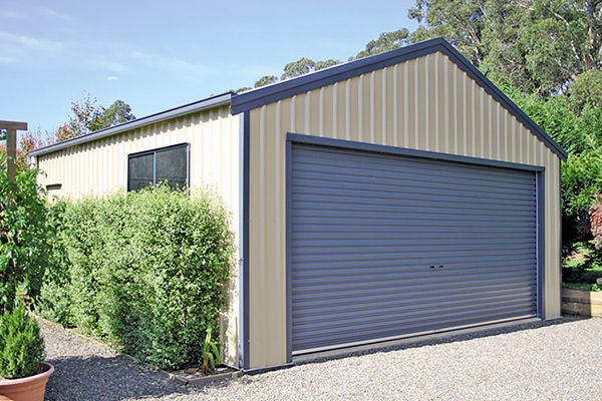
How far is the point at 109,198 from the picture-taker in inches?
291

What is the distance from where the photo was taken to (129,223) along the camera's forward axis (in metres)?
6.57

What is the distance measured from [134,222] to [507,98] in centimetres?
663

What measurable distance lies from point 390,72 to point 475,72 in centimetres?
204

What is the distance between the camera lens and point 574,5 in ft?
103

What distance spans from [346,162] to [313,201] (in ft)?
2.58

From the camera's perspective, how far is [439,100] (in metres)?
8.66

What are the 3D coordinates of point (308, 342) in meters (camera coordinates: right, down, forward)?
(0.09, 1.75, 6.80)

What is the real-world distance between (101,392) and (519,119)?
805 cm

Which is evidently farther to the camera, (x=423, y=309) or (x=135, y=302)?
(x=423, y=309)

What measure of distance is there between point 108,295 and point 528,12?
103 ft

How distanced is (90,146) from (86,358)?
429 cm

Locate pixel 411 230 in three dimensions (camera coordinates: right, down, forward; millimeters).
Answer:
(1630, 435, 8086)

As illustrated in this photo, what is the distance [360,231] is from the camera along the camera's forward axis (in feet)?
24.4

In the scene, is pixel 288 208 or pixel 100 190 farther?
pixel 100 190

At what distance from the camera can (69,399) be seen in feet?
16.9

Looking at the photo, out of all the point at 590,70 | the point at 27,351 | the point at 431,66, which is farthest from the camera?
the point at 590,70

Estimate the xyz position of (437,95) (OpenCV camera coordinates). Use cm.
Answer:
(215, -165, 864)

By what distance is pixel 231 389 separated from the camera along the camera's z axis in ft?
18.0

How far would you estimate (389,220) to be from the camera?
25.6 feet

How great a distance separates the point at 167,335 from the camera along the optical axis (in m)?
6.09

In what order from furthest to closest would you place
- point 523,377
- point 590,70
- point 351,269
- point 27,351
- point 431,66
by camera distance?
1. point 590,70
2. point 431,66
3. point 351,269
4. point 523,377
5. point 27,351

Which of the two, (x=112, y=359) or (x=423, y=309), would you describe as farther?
(x=423, y=309)
